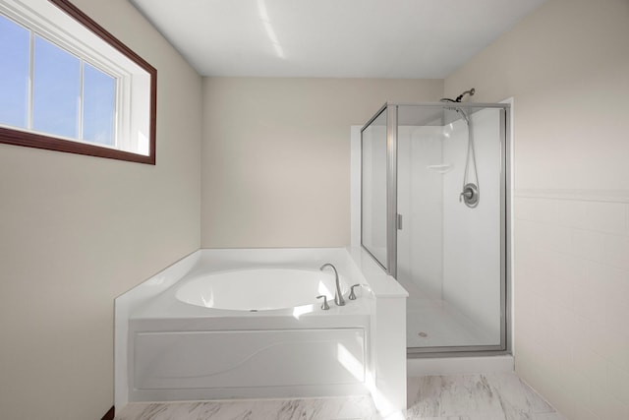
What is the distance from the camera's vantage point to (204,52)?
2.37 meters

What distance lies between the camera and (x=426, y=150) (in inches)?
78.6

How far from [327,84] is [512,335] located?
255cm

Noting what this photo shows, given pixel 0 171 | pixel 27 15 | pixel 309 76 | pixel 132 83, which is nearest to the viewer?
pixel 0 171

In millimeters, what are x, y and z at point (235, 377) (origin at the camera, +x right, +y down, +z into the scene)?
(-457, 965, 1715)

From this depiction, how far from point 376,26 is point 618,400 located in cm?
237

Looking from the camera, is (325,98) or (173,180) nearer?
(173,180)

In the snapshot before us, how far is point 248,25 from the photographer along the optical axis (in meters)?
1.96

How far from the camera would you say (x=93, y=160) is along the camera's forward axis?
1470 mm

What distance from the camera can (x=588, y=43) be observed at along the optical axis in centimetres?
146

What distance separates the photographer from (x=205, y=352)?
171 cm

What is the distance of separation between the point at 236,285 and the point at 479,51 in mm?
2813

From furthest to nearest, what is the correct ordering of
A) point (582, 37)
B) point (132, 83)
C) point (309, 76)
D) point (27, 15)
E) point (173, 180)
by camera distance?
point (309, 76) > point (173, 180) > point (132, 83) > point (582, 37) > point (27, 15)

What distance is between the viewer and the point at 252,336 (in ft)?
5.62

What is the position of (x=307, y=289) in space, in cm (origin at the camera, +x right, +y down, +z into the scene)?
(-7, 73, 272)

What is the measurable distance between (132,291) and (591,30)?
2.80 m

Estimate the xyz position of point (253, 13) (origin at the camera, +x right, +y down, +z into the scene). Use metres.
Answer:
(-0.38, -1.21, 1.83)

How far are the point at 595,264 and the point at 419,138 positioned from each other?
1.13 meters

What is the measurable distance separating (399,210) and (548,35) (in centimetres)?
129

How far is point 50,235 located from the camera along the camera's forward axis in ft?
4.04

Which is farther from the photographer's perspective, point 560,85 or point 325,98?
point 325,98

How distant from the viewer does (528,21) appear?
6.02ft

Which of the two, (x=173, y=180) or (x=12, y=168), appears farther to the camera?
(x=173, y=180)
